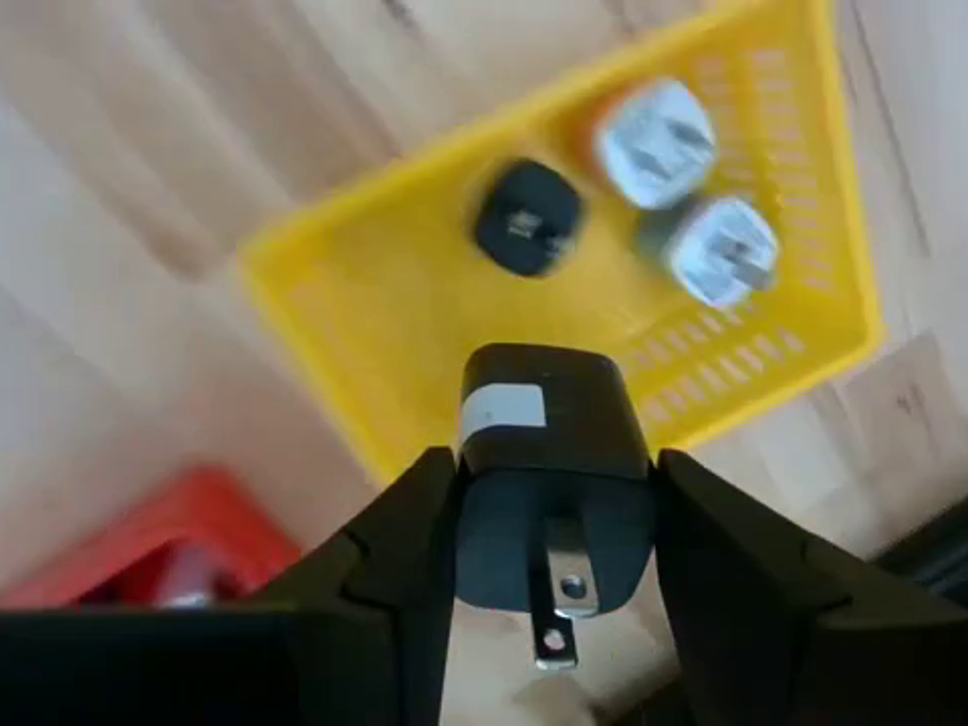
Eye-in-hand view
To touch the black plug adapter at pixel <535, 474>, the robot must shift its gripper 0.5 cm left, 1.0 cm up and 1.6 cm back.
